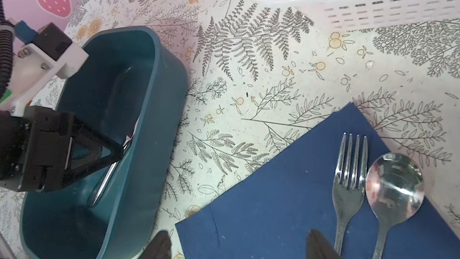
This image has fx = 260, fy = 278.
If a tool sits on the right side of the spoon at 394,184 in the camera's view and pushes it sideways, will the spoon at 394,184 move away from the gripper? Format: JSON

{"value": "no"}

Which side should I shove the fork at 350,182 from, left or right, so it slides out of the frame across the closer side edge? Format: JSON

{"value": "left"}

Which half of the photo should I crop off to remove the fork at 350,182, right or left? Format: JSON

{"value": "right"}

